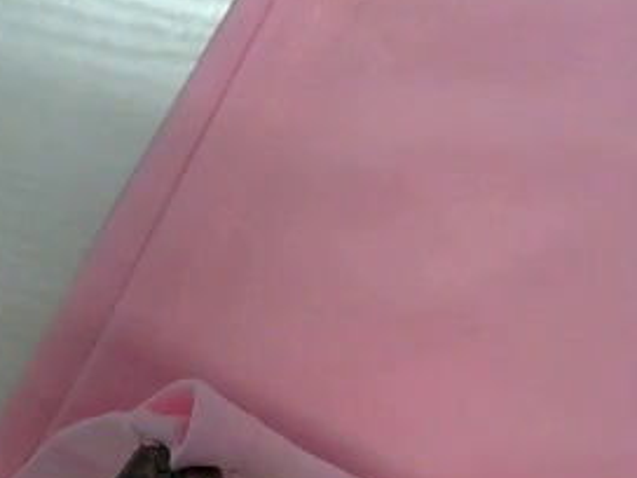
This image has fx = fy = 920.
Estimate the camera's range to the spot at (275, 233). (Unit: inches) 8.1 inches
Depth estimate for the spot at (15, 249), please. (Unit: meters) 0.205 meters
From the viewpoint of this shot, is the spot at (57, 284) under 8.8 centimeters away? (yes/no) no
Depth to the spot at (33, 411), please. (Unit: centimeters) 21.1 centimeters
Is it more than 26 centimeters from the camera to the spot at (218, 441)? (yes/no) no
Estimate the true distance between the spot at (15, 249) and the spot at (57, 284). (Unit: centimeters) 1.2 centimeters
